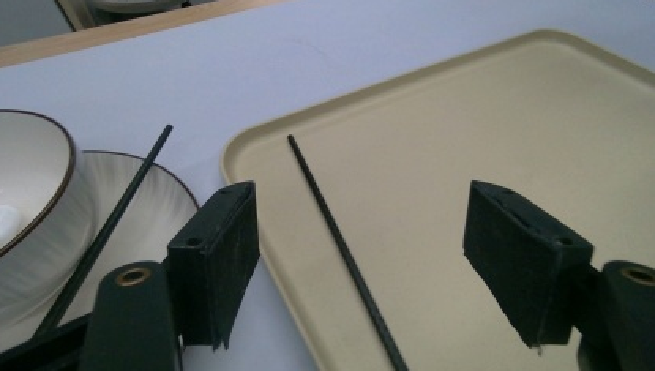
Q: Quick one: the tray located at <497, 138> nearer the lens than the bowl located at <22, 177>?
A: nope
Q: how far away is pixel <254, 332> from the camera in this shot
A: about 17.6 cm
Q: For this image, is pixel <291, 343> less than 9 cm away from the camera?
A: nope
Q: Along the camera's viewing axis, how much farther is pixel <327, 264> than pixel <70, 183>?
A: about 5.1 cm
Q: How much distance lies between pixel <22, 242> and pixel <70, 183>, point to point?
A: about 3.0 cm
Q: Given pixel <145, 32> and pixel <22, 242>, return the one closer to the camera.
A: pixel <22, 242>
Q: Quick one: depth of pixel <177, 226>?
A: about 20.0 cm
